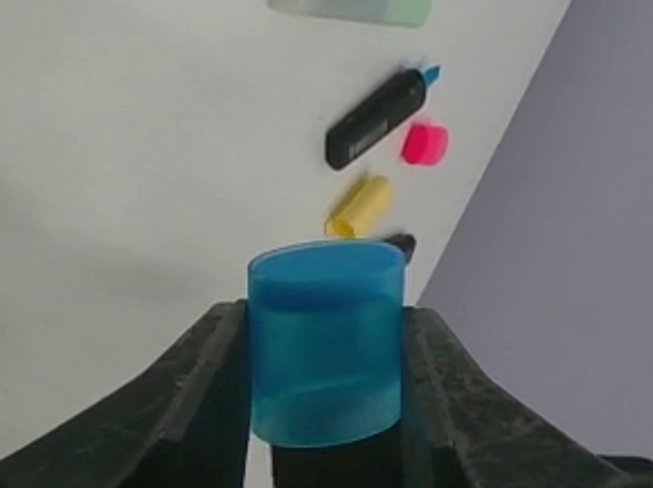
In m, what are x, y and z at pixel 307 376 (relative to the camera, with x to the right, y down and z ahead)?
(-0.003, 0.021, 0.141)

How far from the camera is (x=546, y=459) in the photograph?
0.082m

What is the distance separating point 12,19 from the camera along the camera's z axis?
25.3cm

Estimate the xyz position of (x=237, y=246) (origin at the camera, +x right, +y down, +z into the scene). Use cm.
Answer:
(-4.2, 0.1, 42.0)

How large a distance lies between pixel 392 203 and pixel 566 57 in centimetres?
29.2

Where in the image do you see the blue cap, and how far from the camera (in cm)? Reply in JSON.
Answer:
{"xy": [323, 345], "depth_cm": 14.0}

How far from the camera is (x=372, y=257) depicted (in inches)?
5.77

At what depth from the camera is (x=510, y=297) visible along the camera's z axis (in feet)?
2.416

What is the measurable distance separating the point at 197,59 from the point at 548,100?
1.608 feet

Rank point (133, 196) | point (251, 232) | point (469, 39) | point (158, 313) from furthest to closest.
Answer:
point (469, 39) → point (251, 232) → point (158, 313) → point (133, 196)

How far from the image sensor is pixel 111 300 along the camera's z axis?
1.166 feet

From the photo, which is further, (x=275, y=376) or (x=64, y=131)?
(x=64, y=131)

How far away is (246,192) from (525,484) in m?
0.336

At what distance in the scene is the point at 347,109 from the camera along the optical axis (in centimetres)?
45.2

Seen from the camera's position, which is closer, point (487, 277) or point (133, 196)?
point (133, 196)

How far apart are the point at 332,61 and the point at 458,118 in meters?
0.192

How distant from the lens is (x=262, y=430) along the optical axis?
147 mm

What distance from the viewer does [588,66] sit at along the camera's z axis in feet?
2.453
